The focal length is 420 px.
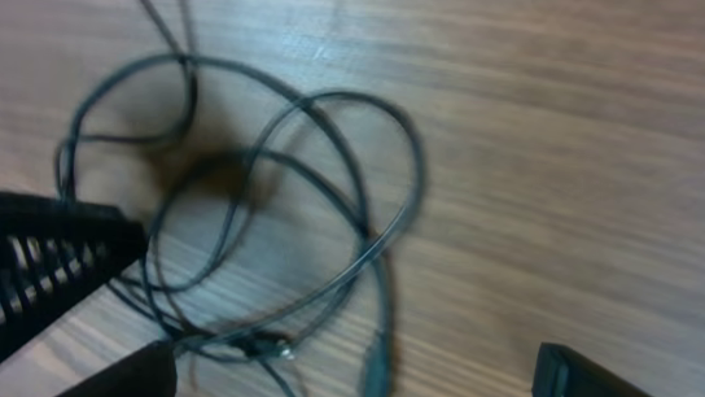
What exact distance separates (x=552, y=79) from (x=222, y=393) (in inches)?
9.66

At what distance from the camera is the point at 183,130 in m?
0.23

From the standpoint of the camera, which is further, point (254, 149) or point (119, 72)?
point (119, 72)

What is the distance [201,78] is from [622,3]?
7.41 inches

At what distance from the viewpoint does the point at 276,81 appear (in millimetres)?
203

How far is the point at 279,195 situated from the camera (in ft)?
0.70

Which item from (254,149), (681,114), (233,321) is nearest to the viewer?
(681,114)

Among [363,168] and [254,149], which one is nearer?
[363,168]

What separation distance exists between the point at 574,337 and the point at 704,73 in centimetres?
10.7

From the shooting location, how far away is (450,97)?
0.17 meters

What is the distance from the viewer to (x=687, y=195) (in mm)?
146

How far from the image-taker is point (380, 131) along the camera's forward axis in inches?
7.36

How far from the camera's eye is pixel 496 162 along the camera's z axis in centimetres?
17.0

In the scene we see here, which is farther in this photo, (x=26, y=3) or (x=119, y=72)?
(x=26, y=3)

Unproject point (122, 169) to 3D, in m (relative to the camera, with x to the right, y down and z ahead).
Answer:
(-0.138, -0.017, 0.254)

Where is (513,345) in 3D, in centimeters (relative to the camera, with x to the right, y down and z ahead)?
(7.0, 6.4, 17.9)

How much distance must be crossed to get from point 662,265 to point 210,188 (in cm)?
21.0

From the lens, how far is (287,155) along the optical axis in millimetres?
208

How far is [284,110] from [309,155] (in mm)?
25

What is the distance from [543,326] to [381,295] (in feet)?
0.24

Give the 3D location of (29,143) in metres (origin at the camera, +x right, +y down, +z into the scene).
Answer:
(-0.217, -0.037, 0.285)

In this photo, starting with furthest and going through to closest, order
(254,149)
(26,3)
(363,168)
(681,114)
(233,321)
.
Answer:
(26,3)
(233,321)
(254,149)
(363,168)
(681,114)

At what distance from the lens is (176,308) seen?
25.7 centimetres
